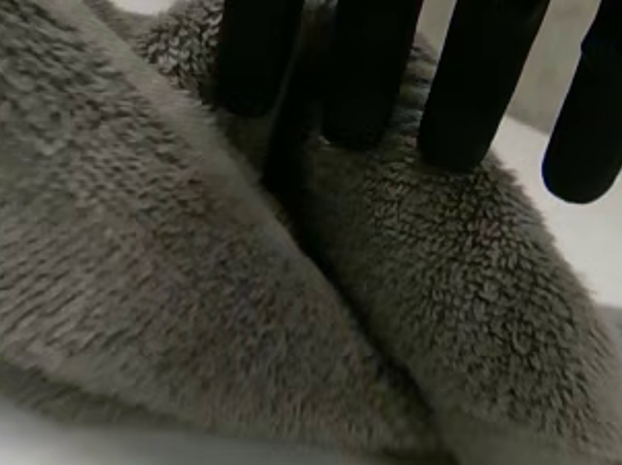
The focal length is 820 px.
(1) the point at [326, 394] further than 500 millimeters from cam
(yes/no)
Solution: No
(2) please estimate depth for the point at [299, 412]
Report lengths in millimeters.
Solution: 201 millimeters
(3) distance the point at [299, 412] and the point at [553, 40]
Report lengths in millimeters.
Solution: 508 millimeters
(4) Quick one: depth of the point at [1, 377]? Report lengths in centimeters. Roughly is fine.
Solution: 19 centimeters
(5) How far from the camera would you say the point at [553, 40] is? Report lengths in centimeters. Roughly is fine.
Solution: 64 centimeters
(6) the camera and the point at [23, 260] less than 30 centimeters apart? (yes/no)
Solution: Yes
